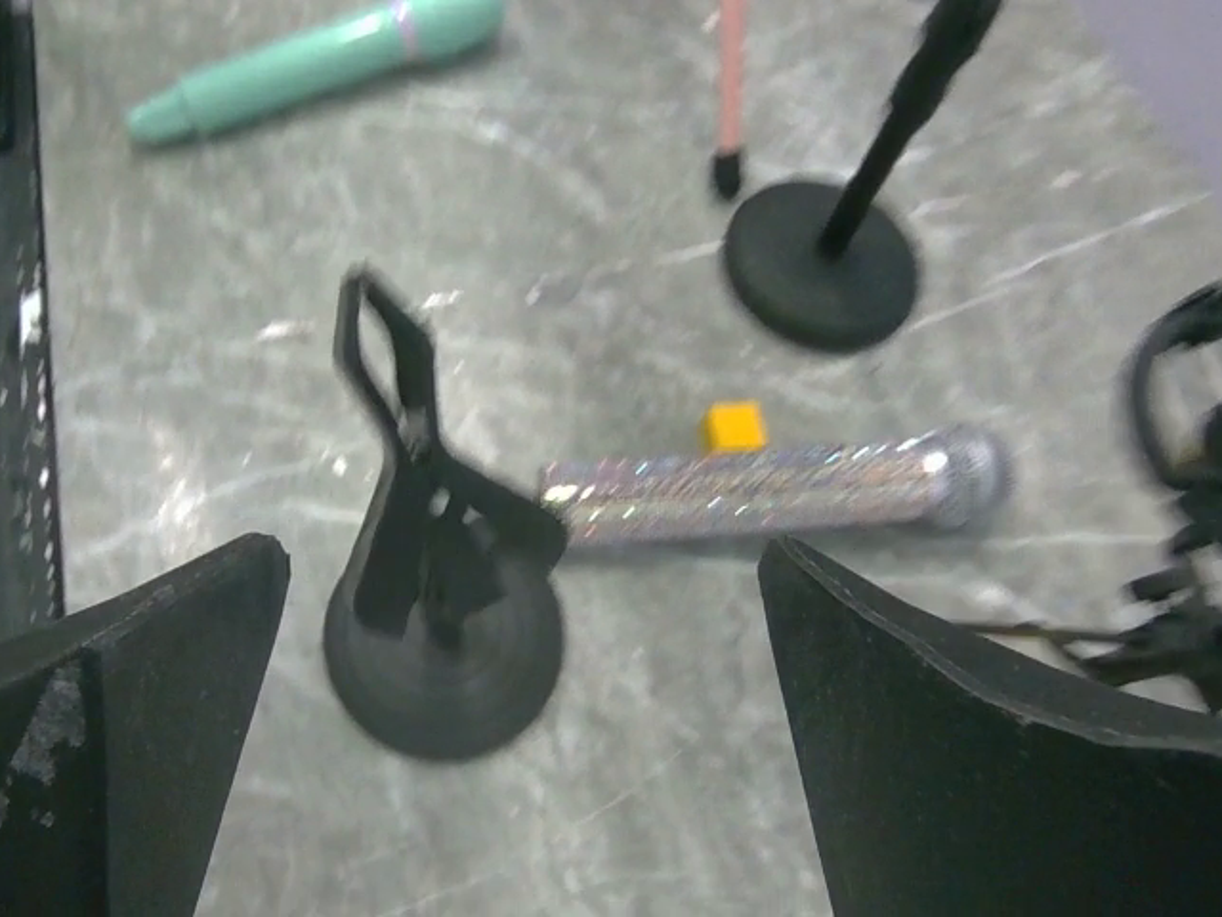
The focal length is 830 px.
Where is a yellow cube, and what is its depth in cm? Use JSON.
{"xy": [732, 425], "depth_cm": 41.1}
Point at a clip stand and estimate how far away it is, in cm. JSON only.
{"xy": [445, 640], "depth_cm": 37.1}
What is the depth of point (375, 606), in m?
0.186
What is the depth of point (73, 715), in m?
0.087
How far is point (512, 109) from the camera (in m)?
0.519
